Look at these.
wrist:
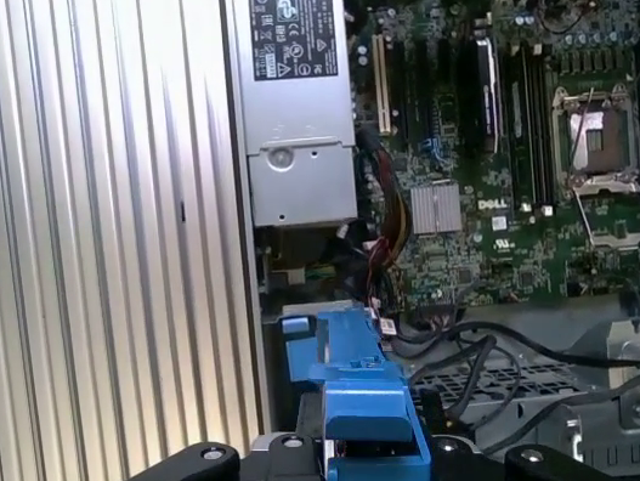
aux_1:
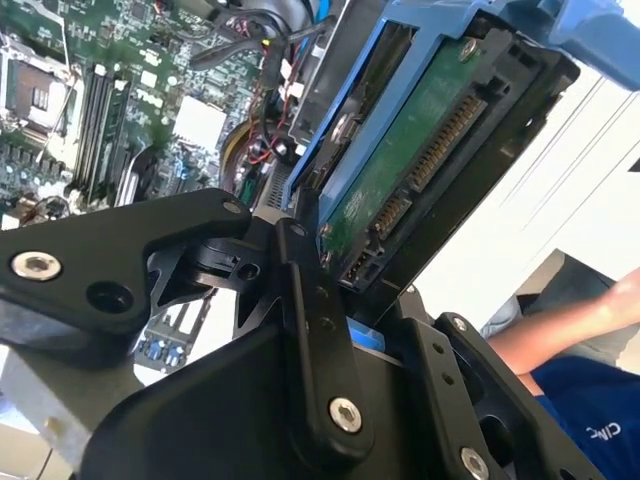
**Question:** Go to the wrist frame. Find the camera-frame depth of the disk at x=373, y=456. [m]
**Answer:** It's roughly 0.106 m from the lens.

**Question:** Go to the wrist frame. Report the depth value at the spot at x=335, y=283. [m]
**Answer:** Estimated at 0.388 m.

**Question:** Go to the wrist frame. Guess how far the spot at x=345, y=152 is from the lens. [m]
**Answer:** The depth is 0.301 m.

